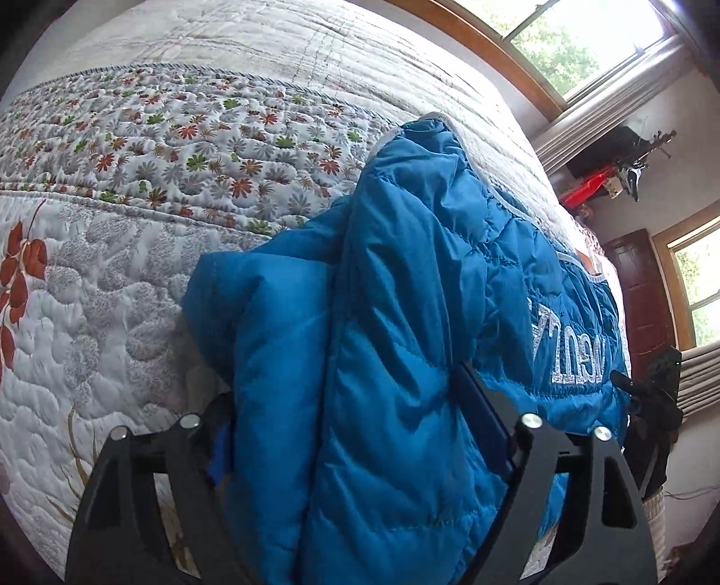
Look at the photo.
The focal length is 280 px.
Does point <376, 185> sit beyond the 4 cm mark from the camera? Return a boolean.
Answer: true
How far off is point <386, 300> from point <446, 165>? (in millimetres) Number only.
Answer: 84
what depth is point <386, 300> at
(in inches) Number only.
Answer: 3.6
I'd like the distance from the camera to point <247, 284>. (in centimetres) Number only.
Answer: 8.3
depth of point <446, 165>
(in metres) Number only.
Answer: 0.125
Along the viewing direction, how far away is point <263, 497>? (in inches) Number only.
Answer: 2.5
